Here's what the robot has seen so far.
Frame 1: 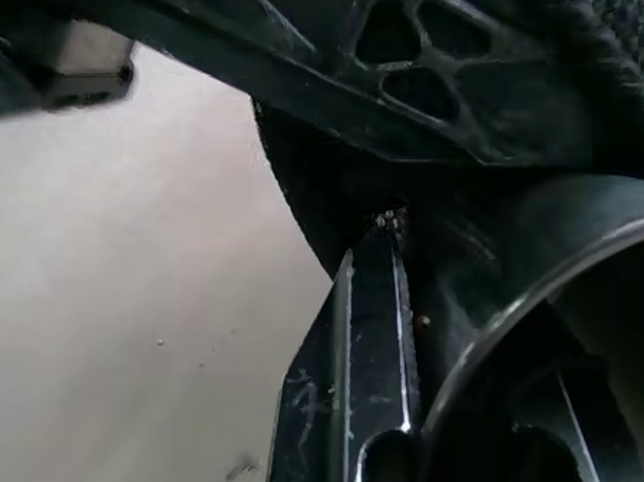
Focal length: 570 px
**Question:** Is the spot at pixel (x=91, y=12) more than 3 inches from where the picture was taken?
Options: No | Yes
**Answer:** No

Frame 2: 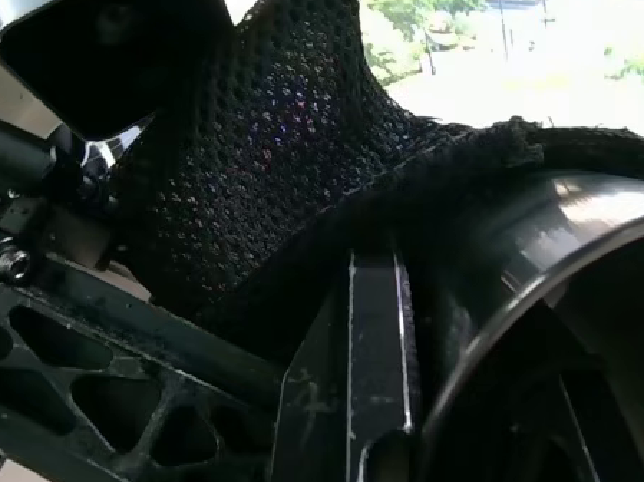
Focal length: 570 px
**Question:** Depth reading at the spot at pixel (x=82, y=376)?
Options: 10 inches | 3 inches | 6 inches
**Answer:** 3 inches

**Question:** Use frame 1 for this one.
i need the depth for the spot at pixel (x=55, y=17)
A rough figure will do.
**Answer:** 3 inches.

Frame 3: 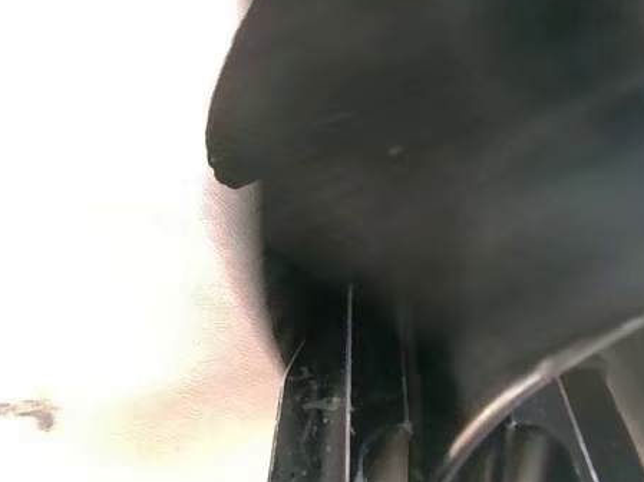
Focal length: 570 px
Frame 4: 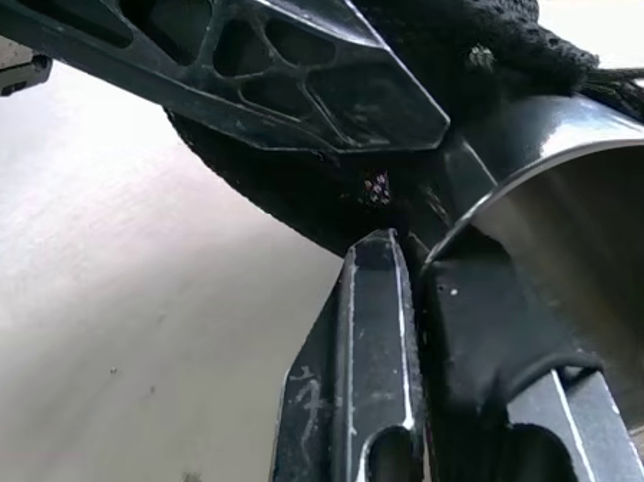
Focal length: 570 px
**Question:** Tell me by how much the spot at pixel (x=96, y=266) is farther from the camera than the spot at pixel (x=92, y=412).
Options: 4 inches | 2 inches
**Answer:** 2 inches

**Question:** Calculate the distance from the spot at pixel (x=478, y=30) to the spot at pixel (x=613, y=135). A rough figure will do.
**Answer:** 1 inch.

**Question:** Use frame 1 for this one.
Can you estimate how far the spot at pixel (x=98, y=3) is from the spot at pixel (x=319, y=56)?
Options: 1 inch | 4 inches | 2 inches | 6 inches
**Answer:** 1 inch

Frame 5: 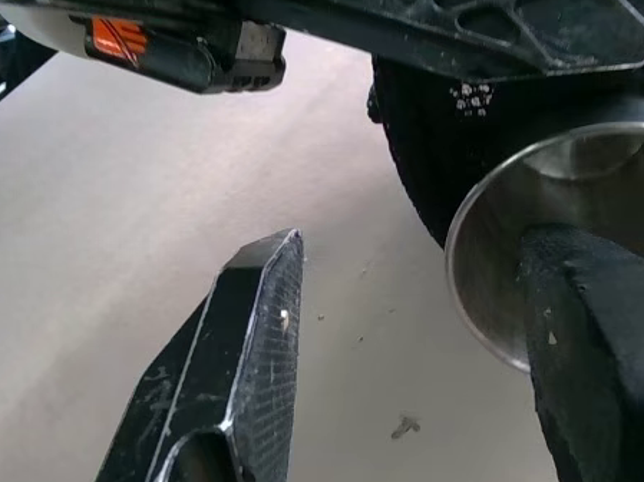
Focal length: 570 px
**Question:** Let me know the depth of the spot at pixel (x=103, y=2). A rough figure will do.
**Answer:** 3 inches.

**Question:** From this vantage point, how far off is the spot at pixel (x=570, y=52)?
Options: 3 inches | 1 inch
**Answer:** 3 inches

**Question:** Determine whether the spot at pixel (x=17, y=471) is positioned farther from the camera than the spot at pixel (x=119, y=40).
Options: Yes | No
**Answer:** Yes

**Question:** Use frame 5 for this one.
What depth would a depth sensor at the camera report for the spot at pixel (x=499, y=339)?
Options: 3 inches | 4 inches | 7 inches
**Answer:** 4 inches

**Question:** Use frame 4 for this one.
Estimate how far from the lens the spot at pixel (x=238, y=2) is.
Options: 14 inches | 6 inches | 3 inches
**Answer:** 3 inches

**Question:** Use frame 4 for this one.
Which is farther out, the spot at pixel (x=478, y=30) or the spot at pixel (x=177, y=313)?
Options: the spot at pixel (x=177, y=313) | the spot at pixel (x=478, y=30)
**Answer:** the spot at pixel (x=177, y=313)

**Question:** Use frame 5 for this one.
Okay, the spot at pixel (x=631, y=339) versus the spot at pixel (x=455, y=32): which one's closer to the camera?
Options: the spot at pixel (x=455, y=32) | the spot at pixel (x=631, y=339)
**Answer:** the spot at pixel (x=631, y=339)

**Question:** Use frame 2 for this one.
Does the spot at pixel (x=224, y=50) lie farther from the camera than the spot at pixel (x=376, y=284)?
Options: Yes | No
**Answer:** Yes

